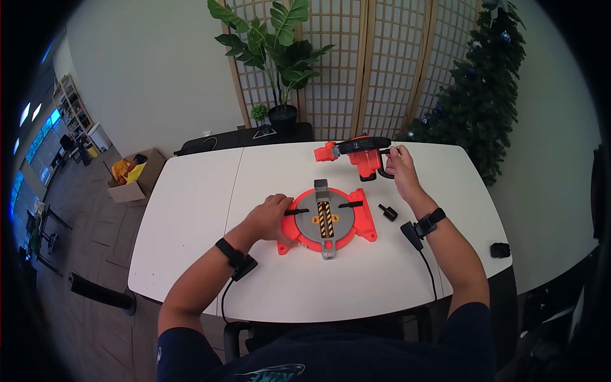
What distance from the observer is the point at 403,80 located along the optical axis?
103.2 cm

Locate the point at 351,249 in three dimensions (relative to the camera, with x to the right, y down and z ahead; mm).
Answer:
(108, 144, 487)

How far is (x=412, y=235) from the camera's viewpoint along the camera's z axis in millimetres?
385

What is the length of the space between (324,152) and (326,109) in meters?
0.86

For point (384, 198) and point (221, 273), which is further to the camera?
point (384, 198)

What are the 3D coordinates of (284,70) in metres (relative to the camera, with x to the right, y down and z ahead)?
(-0.131, -0.641, 0.856)

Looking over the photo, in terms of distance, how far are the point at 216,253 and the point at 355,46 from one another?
3.947ft

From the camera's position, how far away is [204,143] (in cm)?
123.4

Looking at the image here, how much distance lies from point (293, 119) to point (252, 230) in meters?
0.94

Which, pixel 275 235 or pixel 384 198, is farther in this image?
pixel 384 198

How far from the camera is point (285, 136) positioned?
3.991ft

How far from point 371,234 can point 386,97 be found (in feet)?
3.51

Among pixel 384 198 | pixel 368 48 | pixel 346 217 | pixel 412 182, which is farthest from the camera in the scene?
pixel 368 48

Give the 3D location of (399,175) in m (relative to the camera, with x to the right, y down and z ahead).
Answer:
(0.193, -0.041, 0.389)

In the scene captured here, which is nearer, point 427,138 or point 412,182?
point 412,182

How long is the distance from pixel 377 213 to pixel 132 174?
1.86 meters

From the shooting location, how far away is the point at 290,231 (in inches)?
18.67

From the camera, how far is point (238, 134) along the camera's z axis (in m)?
1.33

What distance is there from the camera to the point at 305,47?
869mm

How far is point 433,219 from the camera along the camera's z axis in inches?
13.26

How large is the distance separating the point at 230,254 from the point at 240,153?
1.481 ft

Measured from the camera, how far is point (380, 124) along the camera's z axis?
4.368 ft

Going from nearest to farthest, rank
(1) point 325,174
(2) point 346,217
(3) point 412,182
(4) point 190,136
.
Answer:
1. (3) point 412,182
2. (2) point 346,217
3. (1) point 325,174
4. (4) point 190,136
